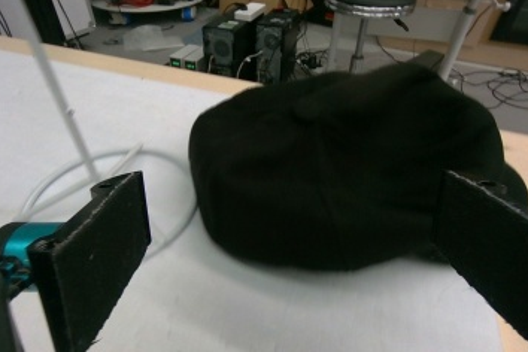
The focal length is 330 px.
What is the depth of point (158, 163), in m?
0.302
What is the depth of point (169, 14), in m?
2.850
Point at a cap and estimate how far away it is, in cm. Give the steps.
Location: (345, 166)
Opposite edges: (196, 200), (499, 139)
Size in the image = √((499 − 196)² + (200 − 139)²) = 309 px
Physical size ≈ 19.8 cm
Depth = focal length × physical size / size in the image = 330 × 19.8 / 309 = 21.1 cm
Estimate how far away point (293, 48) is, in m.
1.792
